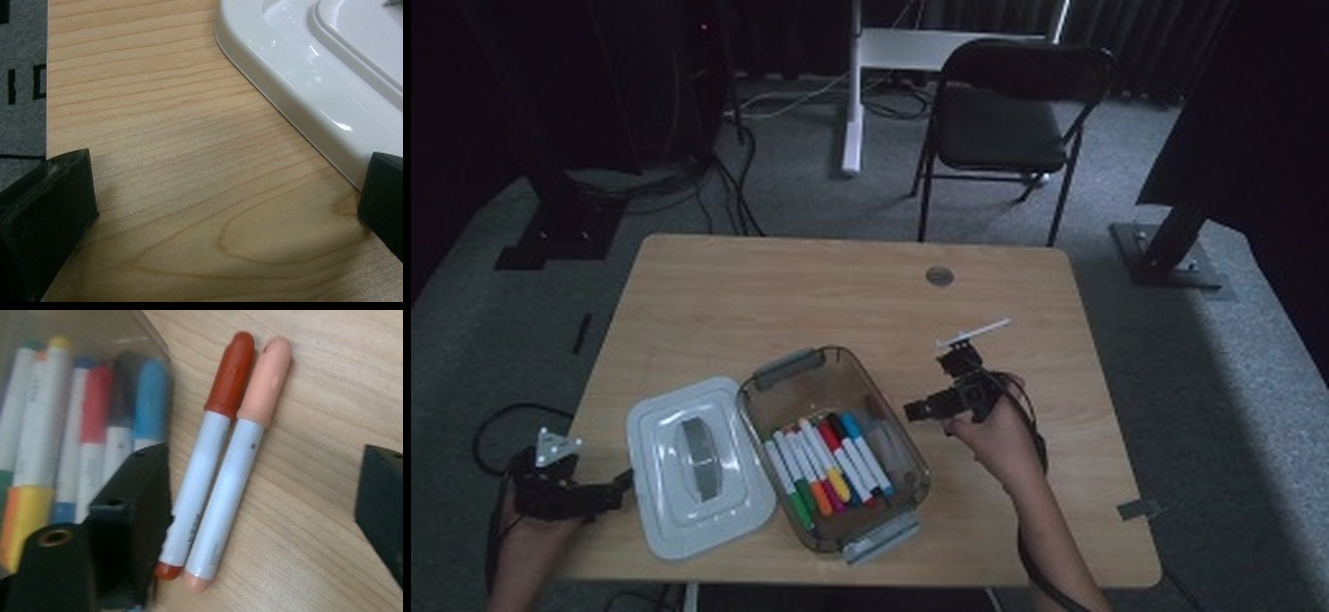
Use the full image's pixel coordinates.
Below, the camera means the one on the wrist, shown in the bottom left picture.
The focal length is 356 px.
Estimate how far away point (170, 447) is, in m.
0.206
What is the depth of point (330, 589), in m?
0.166
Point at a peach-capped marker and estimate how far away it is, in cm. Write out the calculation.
Location: (239, 456)
Edges: (194, 589), (281, 338)
Apparent size = sqrt((281 - 194)^2 + (589 - 338)^2) = 266 px
Physical size ≈ 13.3 cm
Depth = focal length * physical size / apparent size = 356 * 13.3 / 266 = 17.8 cm
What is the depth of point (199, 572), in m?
0.174
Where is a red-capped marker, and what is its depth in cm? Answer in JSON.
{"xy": [204, 449], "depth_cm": 18.5}
